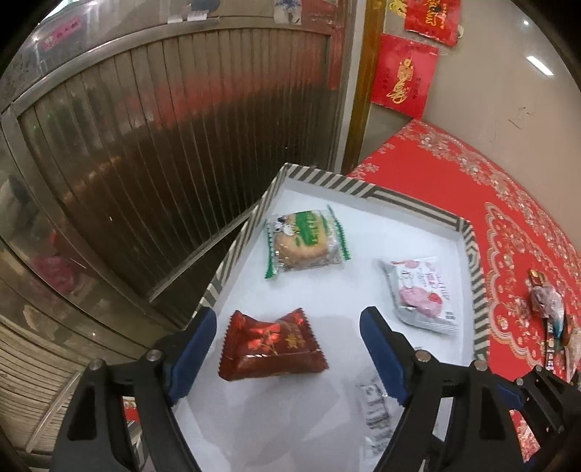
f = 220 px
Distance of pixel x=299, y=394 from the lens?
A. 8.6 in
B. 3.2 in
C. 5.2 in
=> C
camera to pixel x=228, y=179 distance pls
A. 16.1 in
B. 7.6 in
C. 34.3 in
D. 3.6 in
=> A
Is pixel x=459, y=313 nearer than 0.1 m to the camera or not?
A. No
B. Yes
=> A
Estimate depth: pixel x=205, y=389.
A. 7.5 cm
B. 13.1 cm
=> B
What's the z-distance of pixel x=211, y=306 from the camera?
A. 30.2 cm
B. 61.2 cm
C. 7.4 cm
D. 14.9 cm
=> D
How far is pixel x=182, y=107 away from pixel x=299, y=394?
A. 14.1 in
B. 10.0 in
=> A
